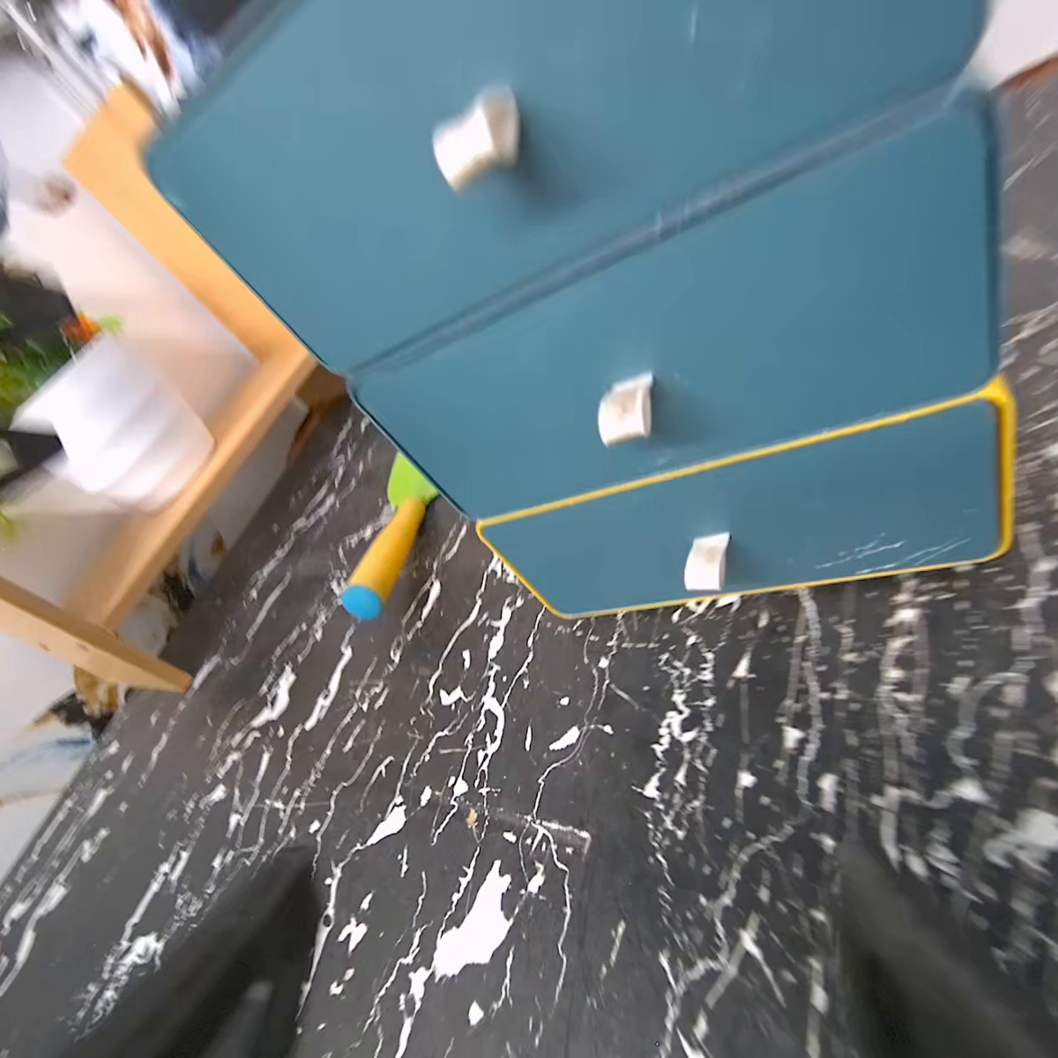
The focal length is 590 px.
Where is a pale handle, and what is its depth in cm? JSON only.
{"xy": [476, 141], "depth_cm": 12.6}
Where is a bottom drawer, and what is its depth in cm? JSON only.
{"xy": [882, 497], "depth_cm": 19.7}
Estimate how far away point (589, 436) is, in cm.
20.5
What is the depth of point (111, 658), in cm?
44.7
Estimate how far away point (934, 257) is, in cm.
13.7
